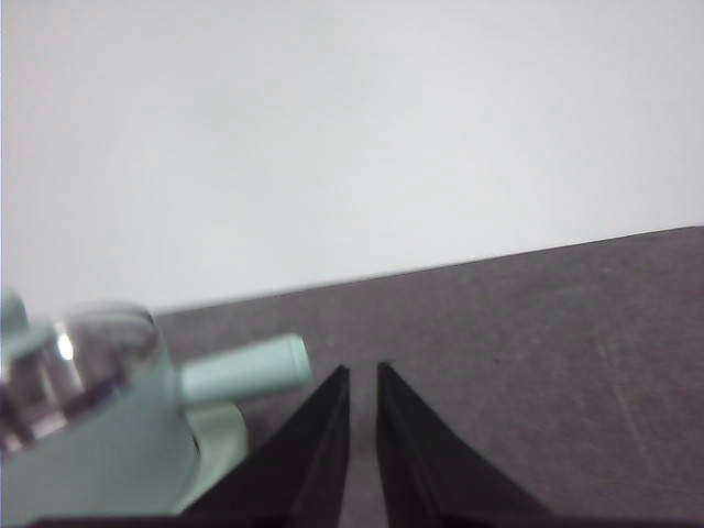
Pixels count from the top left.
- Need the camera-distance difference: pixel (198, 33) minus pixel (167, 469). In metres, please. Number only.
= 0.380
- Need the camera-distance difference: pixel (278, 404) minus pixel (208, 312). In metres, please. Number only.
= -0.287
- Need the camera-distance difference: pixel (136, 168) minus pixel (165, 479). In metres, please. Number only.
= 0.451
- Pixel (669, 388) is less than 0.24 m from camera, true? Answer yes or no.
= no
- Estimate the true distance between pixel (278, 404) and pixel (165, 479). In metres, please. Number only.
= 0.194
